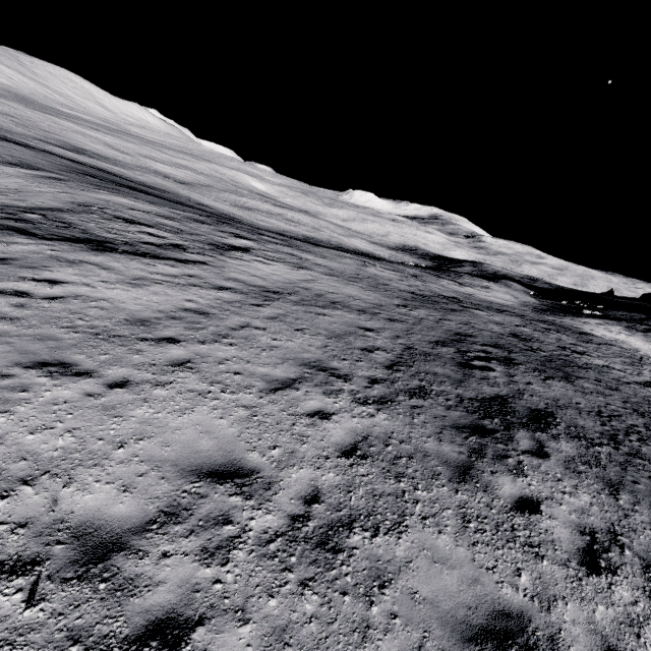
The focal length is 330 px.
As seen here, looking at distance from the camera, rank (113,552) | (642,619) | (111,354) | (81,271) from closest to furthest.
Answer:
(113,552) < (642,619) < (111,354) < (81,271)

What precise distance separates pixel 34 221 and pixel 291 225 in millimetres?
60680

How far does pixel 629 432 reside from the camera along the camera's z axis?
9.61 metres

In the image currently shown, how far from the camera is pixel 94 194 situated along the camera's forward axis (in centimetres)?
1973

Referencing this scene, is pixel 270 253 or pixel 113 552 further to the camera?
pixel 270 253

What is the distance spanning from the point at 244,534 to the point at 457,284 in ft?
114

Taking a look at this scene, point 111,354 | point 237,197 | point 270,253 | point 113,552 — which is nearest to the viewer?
point 113,552

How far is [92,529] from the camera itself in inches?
155

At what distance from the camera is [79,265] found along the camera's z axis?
1022 cm

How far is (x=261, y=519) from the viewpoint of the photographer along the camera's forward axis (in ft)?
15.1

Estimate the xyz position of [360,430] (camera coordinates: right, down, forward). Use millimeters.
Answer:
(737, 2211, 6836)

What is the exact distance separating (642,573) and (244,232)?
23.7m

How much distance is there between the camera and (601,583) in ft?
16.0

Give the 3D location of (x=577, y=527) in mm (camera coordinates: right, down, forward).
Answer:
(4405, 3533, 5695)

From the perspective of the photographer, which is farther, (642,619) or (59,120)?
(59,120)

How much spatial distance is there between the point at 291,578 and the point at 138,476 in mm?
2525

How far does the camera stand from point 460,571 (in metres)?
4.59

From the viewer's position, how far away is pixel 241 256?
17.0 m

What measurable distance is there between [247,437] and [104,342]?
4065 millimetres

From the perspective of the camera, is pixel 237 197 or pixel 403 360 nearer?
pixel 403 360

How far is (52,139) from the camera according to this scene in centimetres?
5606

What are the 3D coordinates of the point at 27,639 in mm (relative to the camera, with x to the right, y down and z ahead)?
(-2755, 2905, 3014)

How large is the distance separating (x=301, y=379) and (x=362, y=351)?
3.12 m
